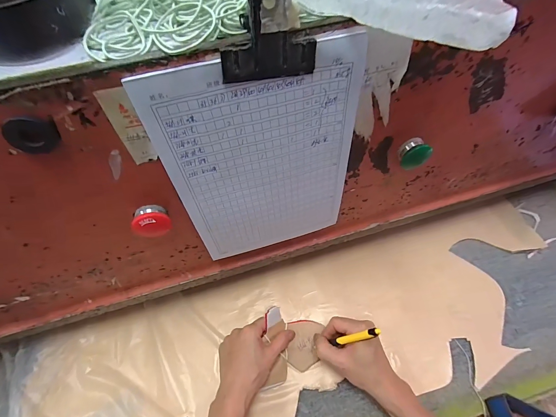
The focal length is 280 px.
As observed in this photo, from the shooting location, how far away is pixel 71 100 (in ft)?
0.674

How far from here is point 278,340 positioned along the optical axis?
44.8 centimetres

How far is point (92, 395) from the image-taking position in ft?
1.432

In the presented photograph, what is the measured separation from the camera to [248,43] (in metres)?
0.207

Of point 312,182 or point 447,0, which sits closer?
point 447,0

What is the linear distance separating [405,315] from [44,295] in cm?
55.0

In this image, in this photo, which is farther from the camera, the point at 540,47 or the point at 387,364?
the point at 387,364

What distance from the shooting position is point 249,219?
35.3cm

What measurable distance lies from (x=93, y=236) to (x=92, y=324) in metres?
0.272

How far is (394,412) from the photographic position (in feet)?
1.225

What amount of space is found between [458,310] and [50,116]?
59.9 cm

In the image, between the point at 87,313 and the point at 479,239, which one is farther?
the point at 479,239

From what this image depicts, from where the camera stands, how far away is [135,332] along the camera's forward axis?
19.59 inches

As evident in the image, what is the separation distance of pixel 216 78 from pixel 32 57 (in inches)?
5.45

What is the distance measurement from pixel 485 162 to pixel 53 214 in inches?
22.74

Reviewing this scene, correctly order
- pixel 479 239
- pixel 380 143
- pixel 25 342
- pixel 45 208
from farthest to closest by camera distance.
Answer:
pixel 479 239 > pixel 25 342 > pixel 380 143 > pixel 45 208

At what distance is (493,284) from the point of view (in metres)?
0.502

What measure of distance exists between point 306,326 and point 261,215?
0.240m

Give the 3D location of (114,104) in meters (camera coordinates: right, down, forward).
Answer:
(-0.124, -0.079, 0.216)

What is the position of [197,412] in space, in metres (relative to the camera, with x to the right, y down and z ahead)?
(-0.119, 0.304, 0.422)

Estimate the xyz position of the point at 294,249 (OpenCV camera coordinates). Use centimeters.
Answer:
(2.7, 6.7, 46.6)

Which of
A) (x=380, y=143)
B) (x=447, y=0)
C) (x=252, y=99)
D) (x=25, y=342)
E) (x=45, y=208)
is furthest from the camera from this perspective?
(x=25, y=342)

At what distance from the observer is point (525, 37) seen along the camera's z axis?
10.88 inches
